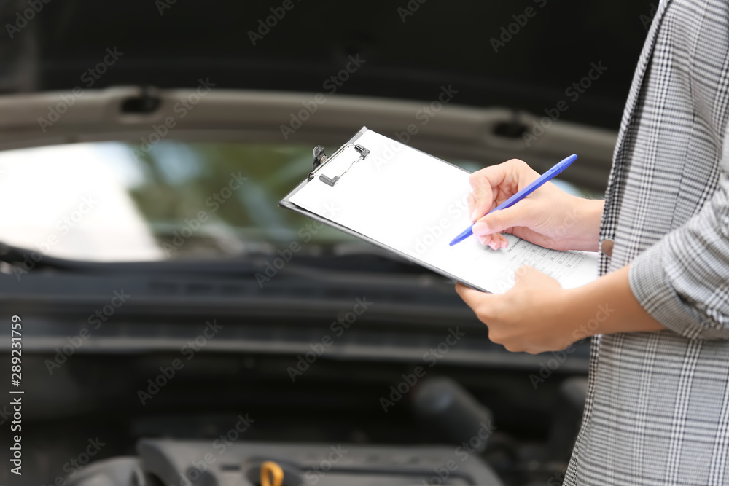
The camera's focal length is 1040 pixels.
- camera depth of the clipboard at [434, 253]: 95.2 cm
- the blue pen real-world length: 14.2 cm
